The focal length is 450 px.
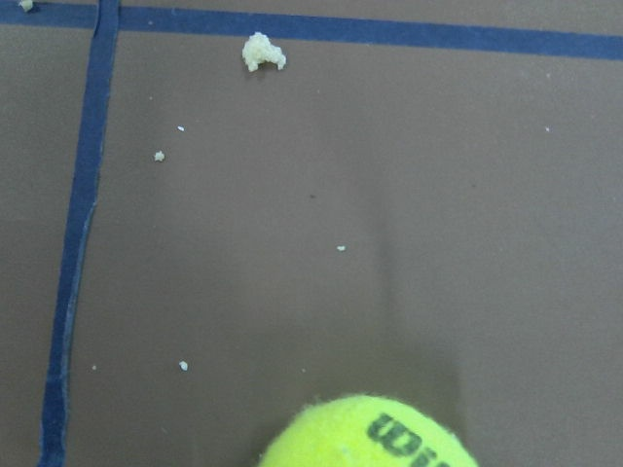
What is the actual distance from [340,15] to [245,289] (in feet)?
0.360

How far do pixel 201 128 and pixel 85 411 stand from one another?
0.357 feet

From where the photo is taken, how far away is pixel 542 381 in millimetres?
159

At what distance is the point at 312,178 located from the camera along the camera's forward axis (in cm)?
16.6

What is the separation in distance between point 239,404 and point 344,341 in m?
0.042

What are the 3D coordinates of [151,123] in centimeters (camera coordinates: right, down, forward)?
(-6.0, -4.2, 16.9)

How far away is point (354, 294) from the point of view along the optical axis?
0.162 meters

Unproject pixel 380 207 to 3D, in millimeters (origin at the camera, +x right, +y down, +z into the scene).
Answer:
(25, -10, 165)

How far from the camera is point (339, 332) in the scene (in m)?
0.161

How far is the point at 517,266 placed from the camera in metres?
0.163

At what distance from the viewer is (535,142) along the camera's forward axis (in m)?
0.167

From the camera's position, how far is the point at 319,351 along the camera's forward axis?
0.525 ft

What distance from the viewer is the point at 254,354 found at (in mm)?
160

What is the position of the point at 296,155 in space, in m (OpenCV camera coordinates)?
(-0.006, -0.030, 0.167)

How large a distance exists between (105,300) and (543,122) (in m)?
0.173

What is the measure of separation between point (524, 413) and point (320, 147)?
119 millimetres

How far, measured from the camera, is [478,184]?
16.6 centimetres

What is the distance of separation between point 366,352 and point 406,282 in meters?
0.029
